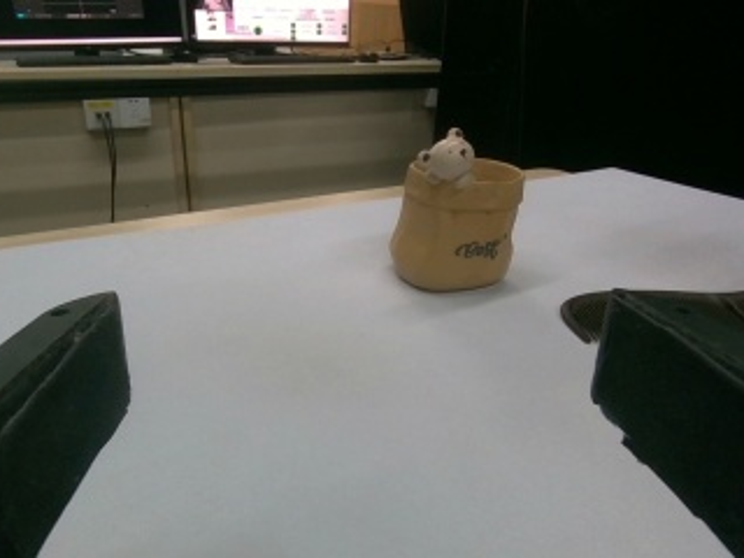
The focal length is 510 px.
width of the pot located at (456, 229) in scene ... 74 mm
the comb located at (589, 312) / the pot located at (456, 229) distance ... 100 mm
